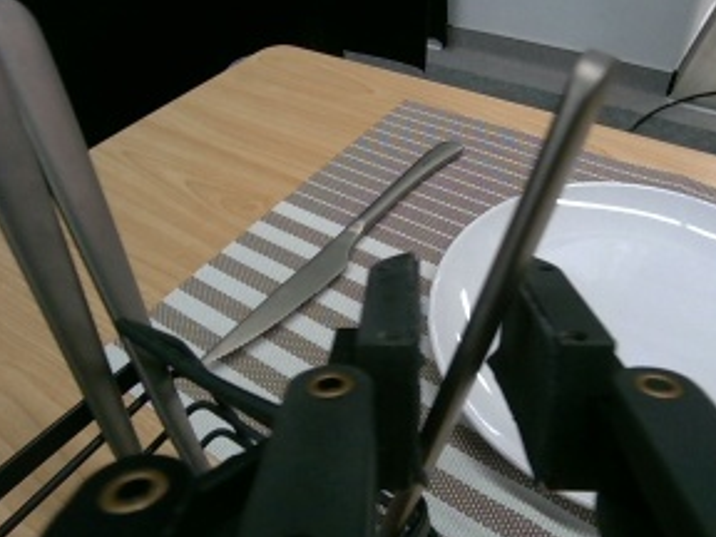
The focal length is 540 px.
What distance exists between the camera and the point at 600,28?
1590mm

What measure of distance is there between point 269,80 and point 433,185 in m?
0.22

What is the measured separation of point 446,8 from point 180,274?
1865 millimetres

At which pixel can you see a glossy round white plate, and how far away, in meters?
[709,316], 0.255 meters

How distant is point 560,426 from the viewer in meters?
0.07

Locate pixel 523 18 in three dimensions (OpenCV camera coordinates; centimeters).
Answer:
(54.8, -82.7, 173.4)

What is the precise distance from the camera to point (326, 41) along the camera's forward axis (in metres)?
1.53

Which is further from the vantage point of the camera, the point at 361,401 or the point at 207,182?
the point at 207,182

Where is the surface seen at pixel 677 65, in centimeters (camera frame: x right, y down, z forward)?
(95.6, -60.8, 151.8)

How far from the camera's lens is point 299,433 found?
0.06m

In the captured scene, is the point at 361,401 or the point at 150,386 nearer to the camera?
the point at 361,401

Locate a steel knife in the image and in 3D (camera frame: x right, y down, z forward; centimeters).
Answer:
(331, 262), at (-1.4, -0.4, 31.7)

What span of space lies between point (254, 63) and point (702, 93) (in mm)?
1550

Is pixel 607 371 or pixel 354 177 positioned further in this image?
pixel 354 177

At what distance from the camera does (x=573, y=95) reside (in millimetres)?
57

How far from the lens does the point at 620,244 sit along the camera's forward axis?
29.6cm

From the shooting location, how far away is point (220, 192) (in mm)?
386

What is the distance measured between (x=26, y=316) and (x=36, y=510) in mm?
122

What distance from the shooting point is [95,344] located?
0.12 meters
